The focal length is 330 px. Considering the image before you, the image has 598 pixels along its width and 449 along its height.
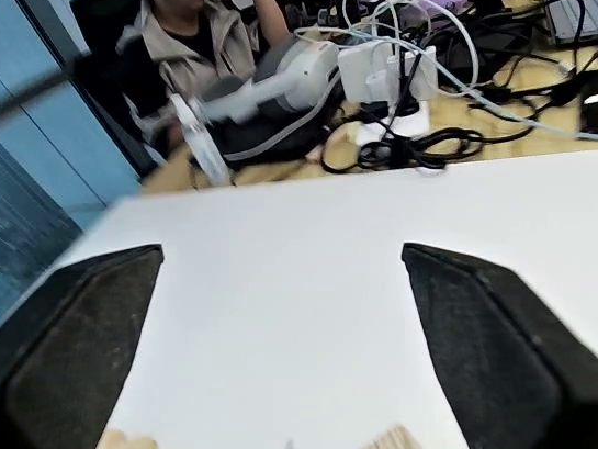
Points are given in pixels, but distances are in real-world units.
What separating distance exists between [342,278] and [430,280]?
22.8 cm

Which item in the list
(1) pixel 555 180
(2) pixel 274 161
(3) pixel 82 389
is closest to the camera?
(3) pixel 82 389

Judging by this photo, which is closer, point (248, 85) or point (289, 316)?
point (289, 316)

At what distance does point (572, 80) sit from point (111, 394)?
0.57 m

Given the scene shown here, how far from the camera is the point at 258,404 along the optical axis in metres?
0.24

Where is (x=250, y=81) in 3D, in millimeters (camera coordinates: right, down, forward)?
(-87, -256, 600)

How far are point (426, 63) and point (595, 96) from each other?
19.3 cm

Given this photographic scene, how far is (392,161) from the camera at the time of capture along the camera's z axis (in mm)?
419

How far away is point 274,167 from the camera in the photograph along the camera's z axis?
21.79 inches

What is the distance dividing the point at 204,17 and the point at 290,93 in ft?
2.53

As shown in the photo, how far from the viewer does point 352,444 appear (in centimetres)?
20.5

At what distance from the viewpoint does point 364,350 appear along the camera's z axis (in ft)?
0.81

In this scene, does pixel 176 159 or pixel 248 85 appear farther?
pixel 176 159

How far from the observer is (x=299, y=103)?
0.58 metres

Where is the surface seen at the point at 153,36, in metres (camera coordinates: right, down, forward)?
(-0.446, -0.572, 1.011)

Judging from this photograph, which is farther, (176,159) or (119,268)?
(176,159)

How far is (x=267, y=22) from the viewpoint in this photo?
44.55 inches

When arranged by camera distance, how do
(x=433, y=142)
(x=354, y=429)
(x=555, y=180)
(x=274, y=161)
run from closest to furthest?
(x=354, y=429) → (x=555, y=180) → (x=433, y=142) → (x=274, y=161)

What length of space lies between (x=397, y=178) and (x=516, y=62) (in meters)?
0.34

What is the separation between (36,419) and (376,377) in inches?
8.56

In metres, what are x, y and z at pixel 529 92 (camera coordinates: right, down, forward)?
(0.299, -0.171, 0.454)

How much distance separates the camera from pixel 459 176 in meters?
0.37

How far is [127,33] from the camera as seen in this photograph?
100.6 centimetres
